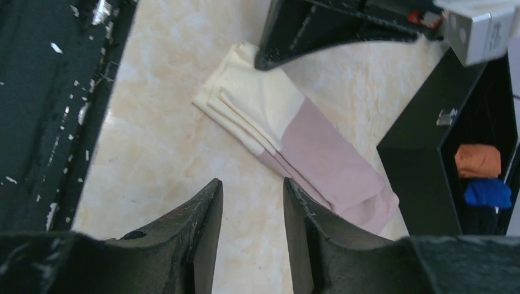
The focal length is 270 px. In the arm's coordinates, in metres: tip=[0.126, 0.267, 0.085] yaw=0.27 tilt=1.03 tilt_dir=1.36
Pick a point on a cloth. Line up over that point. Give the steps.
Cloth: pixel (251, 99)
Going straight down, the gripper lands at: (195, 174)
Gap right in the picture ≈ 0.052 m
Gap up in the picture ≈ 0.064 m
Picture right, in the arm's axes = (cos(yaw), sin(yaw)) = (cos(0.27), sin(0.27)) = (0.964, 0.267)
Picture up, in the arm's axes = (-sin(yaw), cos(yaw)) = (-0.267, 0.964)
Move = gap right × picture right + gap up × picture up = 0.052 × (0.964, 0.267) + 0.064 × (-0.267, 0.964) = (0.033, 0.076) m
Target = tip + move = (0.126, 0.267) + (0.033, 0.076) = (0.159, 0.343) m
Length of the move = √(0.033² + 0.076²) = 0.083 m
Lined up to begin with (within 0.02 m)? 0.083 ≥ 0.02, so no
